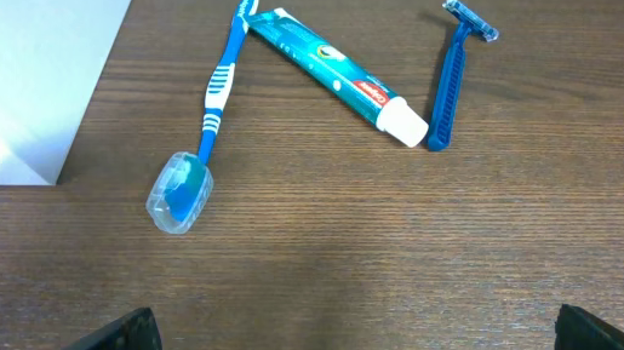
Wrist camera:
Looking at this frame, how far are the fingertips from the blue razor at column 474, row 24?
a. 97.2 cm
b. 12.0 cm
c. 48.4 cm
d. 24.1 cm
=> d
